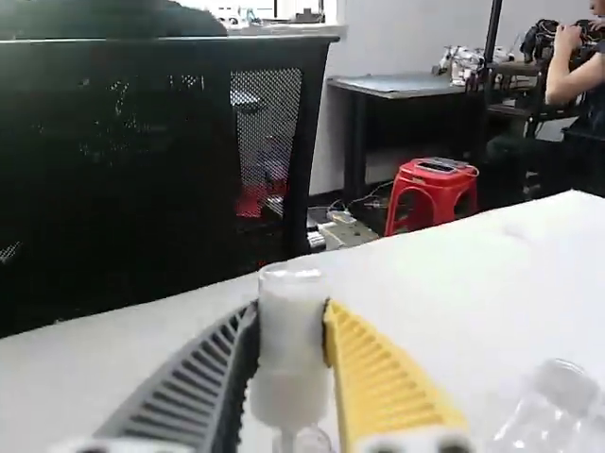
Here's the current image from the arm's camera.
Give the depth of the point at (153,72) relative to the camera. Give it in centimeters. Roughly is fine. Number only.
41
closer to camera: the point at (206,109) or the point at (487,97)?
point at (206,109)
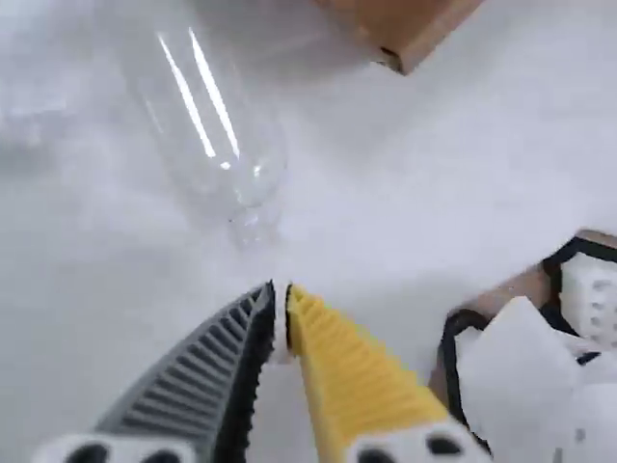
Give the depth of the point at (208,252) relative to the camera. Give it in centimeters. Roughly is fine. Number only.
19
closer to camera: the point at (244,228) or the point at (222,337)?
point at (222,337)
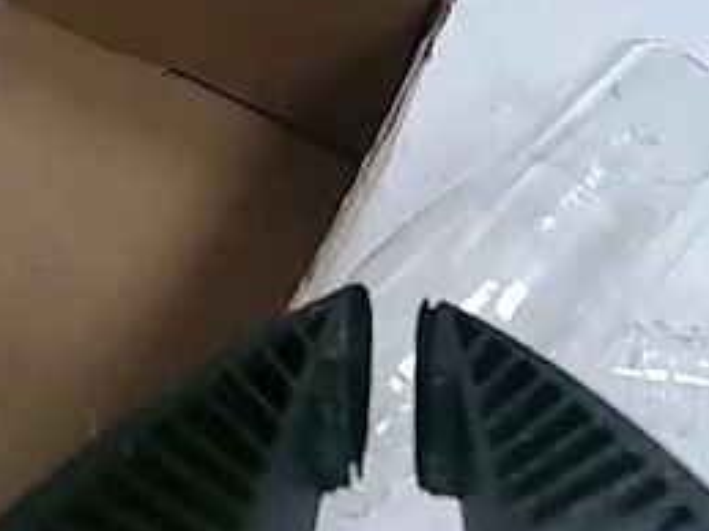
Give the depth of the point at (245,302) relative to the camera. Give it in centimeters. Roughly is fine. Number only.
23
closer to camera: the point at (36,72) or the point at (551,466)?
point at (551,466)
